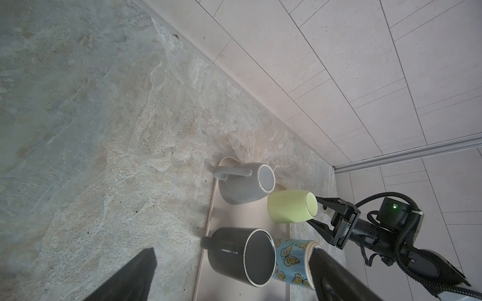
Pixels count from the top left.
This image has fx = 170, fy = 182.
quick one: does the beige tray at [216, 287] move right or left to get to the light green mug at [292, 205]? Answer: right
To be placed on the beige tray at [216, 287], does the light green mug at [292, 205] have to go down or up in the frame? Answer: down
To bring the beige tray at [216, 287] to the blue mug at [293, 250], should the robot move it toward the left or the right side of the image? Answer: right
